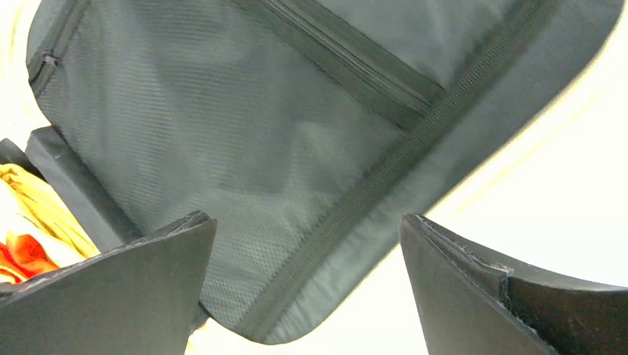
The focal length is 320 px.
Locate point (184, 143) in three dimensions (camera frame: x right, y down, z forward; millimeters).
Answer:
(-108, -28, 272)

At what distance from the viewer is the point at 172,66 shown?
0.915ft

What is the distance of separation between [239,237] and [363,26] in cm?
17.9

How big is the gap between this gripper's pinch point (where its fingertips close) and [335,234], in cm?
8.4

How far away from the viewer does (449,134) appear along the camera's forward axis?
20.3 centimetres

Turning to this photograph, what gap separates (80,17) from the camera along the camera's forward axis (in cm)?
30.9

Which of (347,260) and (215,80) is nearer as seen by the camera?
(347,260)

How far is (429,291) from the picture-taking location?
114 millimetres

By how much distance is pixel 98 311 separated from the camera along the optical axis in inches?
2.73

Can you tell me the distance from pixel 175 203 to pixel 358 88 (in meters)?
0.178

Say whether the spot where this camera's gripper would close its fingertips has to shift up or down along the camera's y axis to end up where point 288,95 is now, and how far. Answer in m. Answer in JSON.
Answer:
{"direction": "up", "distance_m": 0.081}

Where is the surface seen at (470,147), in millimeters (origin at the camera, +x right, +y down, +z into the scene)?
(100, -19, 202)

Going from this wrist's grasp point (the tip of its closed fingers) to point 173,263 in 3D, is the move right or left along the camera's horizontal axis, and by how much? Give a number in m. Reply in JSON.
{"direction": "left", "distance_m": 0.043}

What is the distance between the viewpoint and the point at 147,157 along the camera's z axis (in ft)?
0.926

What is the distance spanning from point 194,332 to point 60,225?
21.6 cm

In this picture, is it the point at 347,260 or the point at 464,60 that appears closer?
the point at 464,60

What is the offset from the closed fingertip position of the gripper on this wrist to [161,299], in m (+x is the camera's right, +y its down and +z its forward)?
(-0.043, 0.019, -0.051)

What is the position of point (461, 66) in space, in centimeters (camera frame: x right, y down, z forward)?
(9.3, -6.9, 19.7)

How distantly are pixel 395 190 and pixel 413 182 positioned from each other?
13 millimetres

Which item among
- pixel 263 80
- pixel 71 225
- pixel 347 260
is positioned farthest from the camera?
pixel 71 225

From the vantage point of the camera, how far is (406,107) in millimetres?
210

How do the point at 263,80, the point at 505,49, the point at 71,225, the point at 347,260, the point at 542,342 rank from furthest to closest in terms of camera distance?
1. the point at 71,225
2. the point at 263,80
3. the point at 347,260
4. the point at 505,49
5. the point at 542,342

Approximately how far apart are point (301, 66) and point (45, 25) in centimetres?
27.5

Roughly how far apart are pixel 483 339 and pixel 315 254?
16.1 cm

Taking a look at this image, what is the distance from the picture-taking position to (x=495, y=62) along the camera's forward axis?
0.191 metres

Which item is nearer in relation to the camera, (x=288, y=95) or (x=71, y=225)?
(x=288, y=95)

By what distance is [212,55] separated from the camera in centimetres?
26.8
